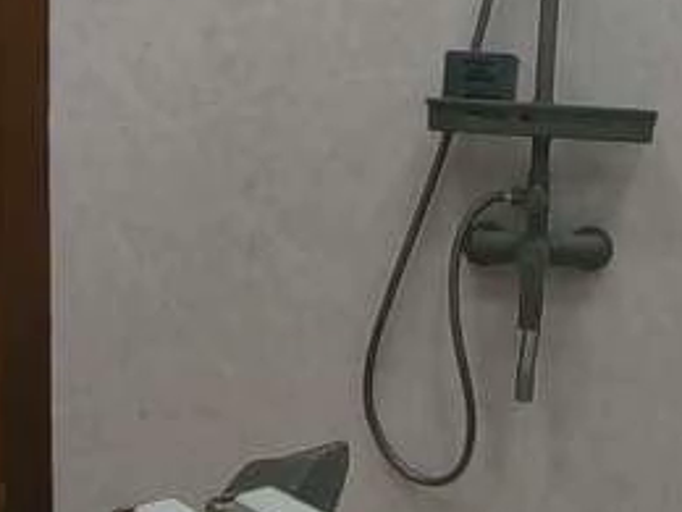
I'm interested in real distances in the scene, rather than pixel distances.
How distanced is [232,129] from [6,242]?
79.3 cm

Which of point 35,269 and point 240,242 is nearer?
point 35,269

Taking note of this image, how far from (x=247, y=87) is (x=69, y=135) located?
0.799 feet

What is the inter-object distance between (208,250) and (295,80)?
249 millimetres

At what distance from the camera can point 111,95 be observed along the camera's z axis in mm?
1399

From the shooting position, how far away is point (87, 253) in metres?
1.434

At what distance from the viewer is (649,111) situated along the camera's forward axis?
1.154 m

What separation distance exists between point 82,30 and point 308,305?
455 mm

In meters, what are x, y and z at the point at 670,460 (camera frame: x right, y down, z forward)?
(0.425, 0.267, 1.299)

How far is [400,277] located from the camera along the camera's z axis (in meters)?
1.337

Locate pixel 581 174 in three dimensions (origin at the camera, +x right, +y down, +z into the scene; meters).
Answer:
(0.303, -0.103, 1.278)

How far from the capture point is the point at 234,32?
1352mm

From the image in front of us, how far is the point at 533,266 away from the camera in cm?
121.9

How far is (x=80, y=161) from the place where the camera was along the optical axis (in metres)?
1.420

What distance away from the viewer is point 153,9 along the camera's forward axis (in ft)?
4.501

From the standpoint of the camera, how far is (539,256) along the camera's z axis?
1.216 metres

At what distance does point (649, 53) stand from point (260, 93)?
495 millimetres

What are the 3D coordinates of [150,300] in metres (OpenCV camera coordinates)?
(-0.242, 0.057, 1.424)

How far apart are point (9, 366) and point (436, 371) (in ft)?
2.656
